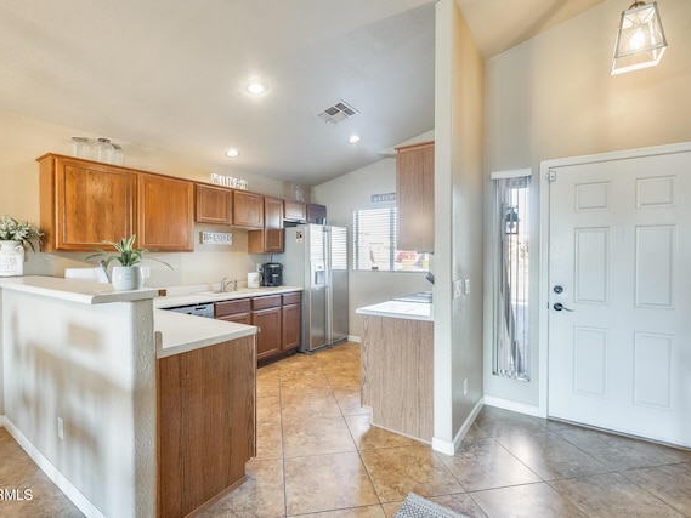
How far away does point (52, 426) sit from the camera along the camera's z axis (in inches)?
77.0

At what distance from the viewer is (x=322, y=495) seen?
1.87 metres

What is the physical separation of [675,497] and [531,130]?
8.85 feet

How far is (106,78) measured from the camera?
239 centimetres

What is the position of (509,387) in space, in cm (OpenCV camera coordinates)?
(149, 117, 300)

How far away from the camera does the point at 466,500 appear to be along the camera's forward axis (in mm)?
1853

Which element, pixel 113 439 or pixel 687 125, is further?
pixel 687 125

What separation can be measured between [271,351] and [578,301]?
3.32 m

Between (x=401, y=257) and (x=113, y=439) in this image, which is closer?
(x=113, y=439)

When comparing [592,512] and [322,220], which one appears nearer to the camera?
[592,512]

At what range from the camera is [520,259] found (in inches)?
117

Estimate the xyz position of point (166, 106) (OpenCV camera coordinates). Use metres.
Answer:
(-1.62, -1.38, 2.87)

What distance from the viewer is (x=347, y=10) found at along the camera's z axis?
2.19 m

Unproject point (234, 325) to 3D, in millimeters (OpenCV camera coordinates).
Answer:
(-697, 419, 2005)

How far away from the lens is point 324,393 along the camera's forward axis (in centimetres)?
329

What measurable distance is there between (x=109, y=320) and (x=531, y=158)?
3305 millimetres

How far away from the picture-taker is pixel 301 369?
400cm

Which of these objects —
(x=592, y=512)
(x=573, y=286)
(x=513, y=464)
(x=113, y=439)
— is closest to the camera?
(x=113, y=439)

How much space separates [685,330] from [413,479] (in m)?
2.23

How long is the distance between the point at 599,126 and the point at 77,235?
441 cm

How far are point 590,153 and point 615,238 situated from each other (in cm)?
71

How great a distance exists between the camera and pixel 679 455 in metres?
2.32

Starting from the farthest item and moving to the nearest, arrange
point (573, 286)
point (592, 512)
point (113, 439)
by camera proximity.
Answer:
point (573, 286), point (592, 512), point (113, 439)
